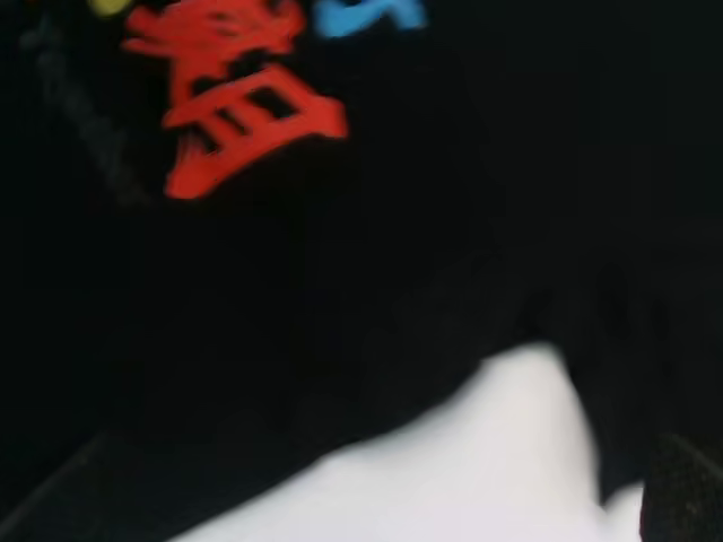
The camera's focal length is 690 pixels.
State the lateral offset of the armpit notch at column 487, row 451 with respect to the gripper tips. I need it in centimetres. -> 5.5 cm to the right
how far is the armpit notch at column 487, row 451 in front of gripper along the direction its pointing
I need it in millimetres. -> roughly 144 mm
